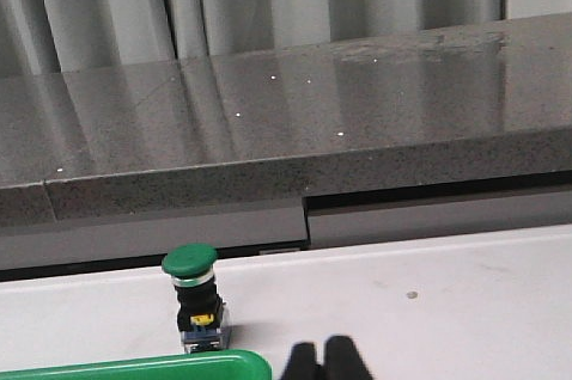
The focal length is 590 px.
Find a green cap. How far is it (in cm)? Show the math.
Position in the image: (189, 261)
Opposite edges: (163, 261), (214, 261)
Size in pixels = 214 - 163 = 51 px
True size: about 3.6 cm
Depth = focal length * true size / size in pixels = 590 * 3.6 / 51 = 41.6 cm
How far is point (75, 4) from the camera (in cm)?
103.8
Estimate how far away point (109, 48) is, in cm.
108.6
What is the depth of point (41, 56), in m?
1.068
